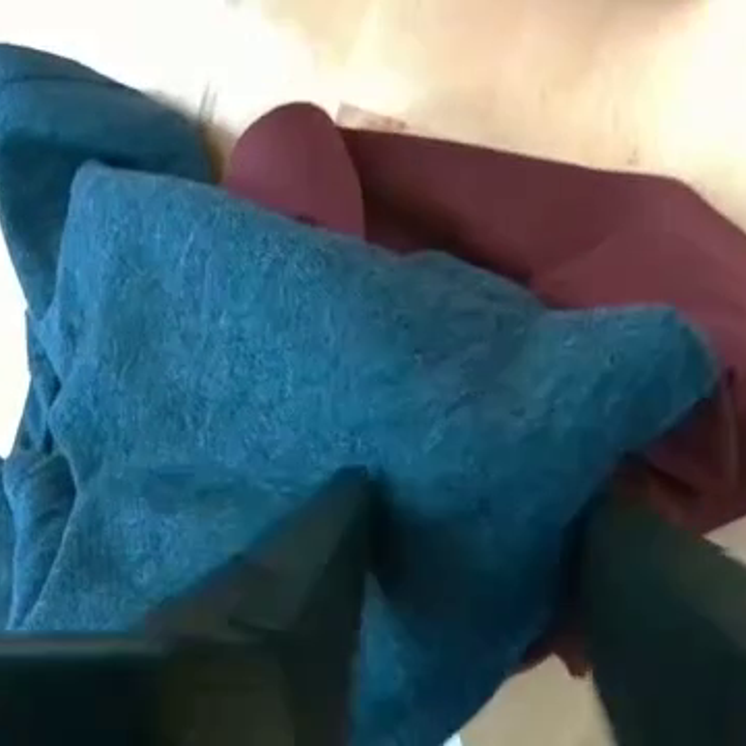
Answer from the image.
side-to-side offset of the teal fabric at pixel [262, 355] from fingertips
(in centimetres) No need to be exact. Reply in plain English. The left-right offset of the teal fabric at pixel [262, 355] with respect to the end effector is 4 cm left.
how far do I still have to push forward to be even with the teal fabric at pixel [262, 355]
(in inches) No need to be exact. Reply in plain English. The teal fabric at pixel [262, 355] lies ahead of the gripper tips, along the gripper axis, by 1 in.
